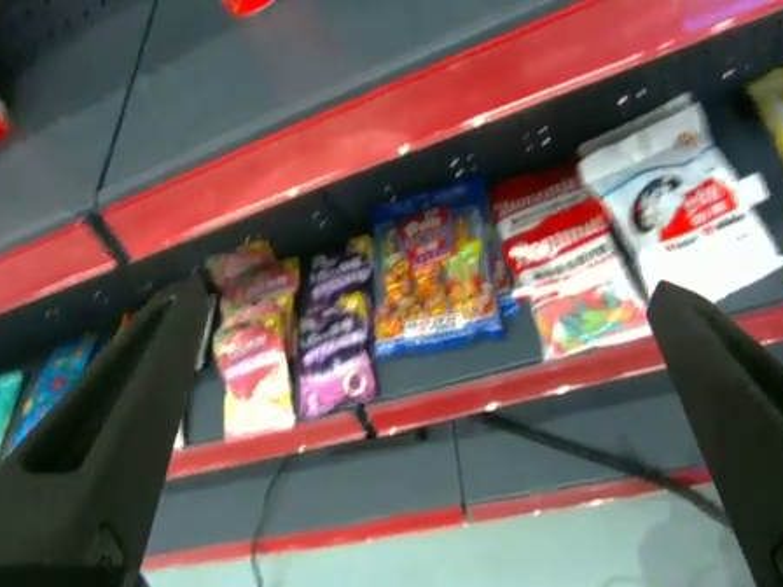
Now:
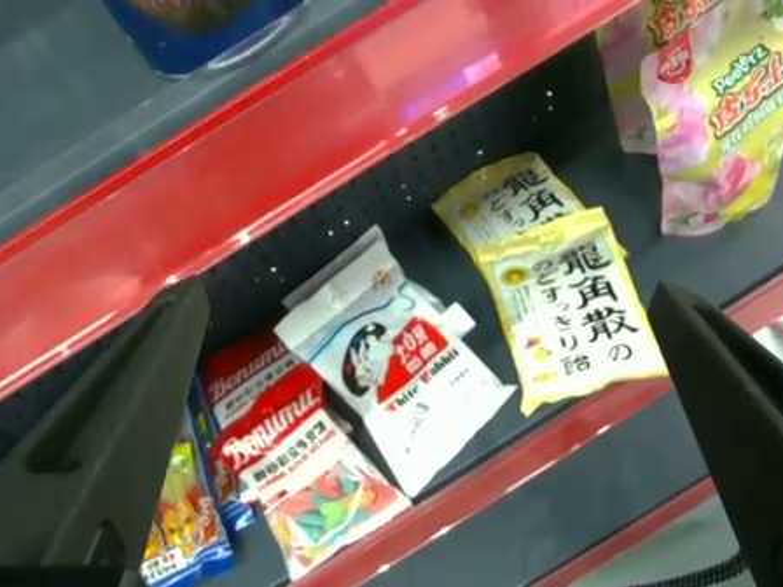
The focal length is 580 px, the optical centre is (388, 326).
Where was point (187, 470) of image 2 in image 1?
[473, 262]
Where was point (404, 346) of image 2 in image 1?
[694, 201]
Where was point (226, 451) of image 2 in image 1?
[511, 253]
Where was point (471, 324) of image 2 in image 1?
[765, 195]
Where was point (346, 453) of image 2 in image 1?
[617, 275]
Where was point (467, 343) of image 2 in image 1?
[756, 211]
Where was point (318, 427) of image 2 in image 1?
[599, 249]
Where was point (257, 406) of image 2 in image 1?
[547, 223]
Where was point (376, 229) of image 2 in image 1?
[688, 96]
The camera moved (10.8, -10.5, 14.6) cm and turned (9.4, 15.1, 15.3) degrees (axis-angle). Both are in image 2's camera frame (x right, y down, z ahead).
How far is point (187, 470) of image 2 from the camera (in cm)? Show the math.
Match in image 1: (473, 262)
Lens distortion: small
Corrected for the turn = (473, 262) rotated by (-9.4, -15.1, -15.3) degrees = (314, 357)
Disparity in x = 314 - 187 = 127 px
Pixels from centre = 314 - 388 = -74 px
Depth = (focal length * move right - pixels from centre * move ahead) / disparity = (580 * 10.8 - (-74) * 14.6) / 127 = (6264 - (-1080.4)) / 127 = 7344.4 / 127 = 57.8 cm
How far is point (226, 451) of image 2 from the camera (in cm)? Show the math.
Match in image 1: (511, 253)
Lens distortion: small
Corrected for the turn = (511, 253) rotated by (-9.4, -15.1, -15.3) degrees = (347, 340)
Disparity in x = 347 - 226 = 121 px
Pixels from centre = 347 - 388 = -41 px
Depth = (focal length * move right - pixels from centre * move ahead) / disparity = (580 * 10.8 - (-41) * 14.6) / 121 = (6264 - (-598.6)) / 121 = 6862.6 / 121 = 56.7 cm
